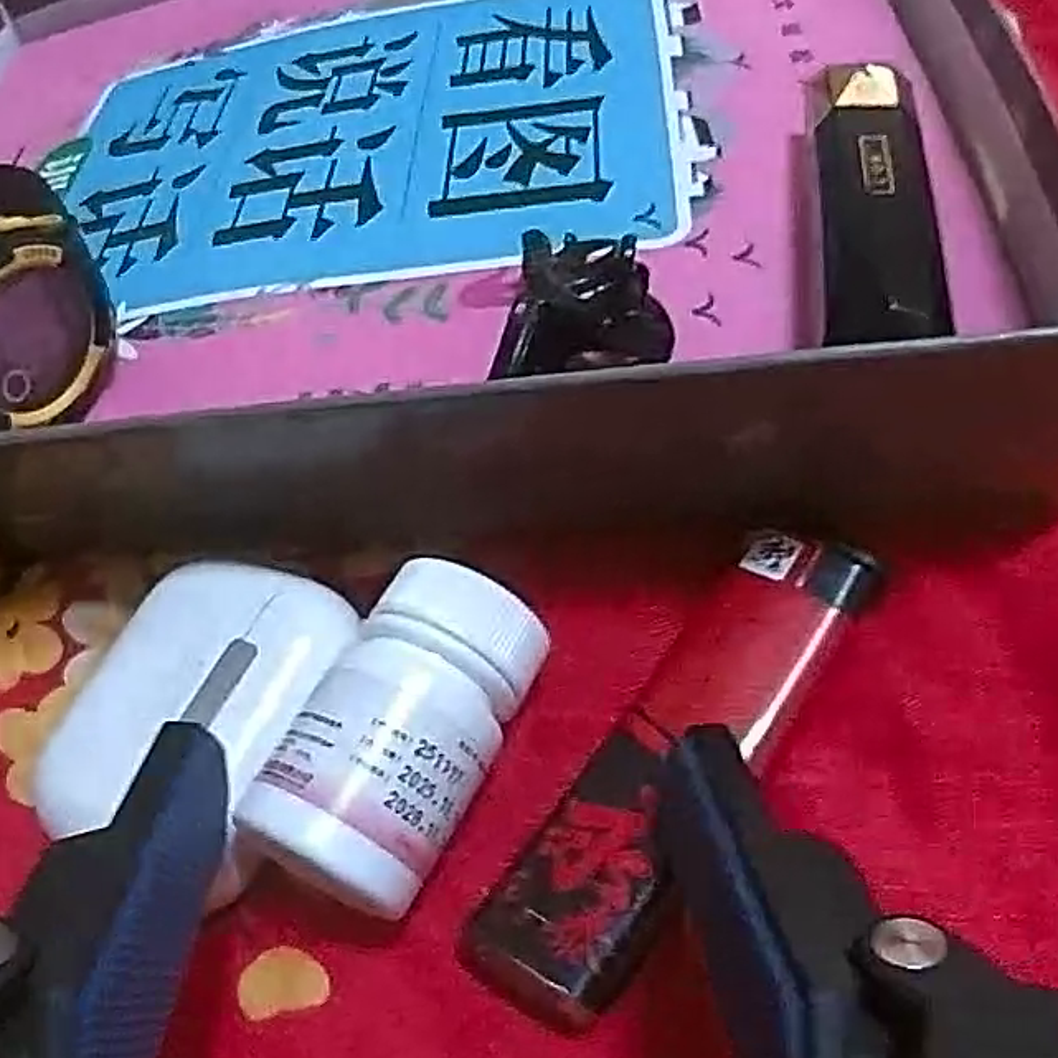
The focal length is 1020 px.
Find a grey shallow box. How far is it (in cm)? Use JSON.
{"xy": [916, 433], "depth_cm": 13.1}
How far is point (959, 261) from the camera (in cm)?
16.0
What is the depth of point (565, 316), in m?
0.160
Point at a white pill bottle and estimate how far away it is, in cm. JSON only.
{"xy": [385, 753], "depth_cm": 12.7}
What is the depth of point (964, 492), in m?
0.140
